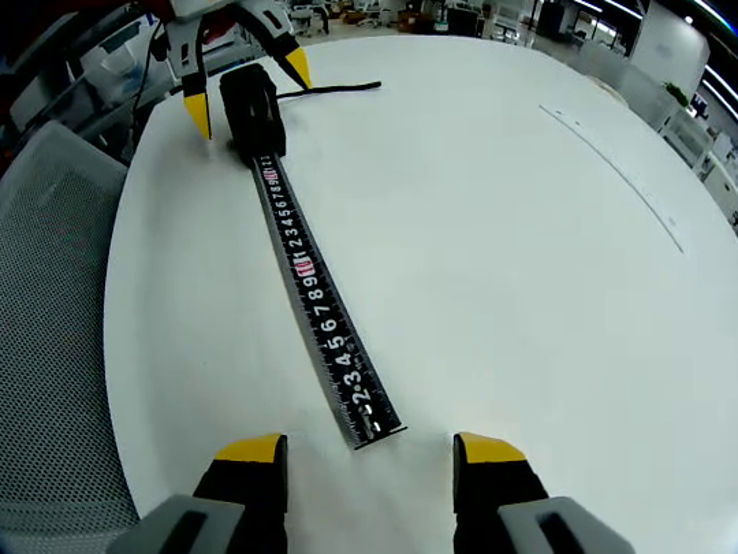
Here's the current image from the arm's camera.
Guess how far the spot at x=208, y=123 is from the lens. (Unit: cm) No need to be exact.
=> Approximately 21 cm.
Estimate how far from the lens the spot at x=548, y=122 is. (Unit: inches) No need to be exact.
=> Approximately 12 in.
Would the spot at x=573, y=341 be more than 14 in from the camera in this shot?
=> Nope.
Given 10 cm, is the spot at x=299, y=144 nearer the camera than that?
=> Nope.
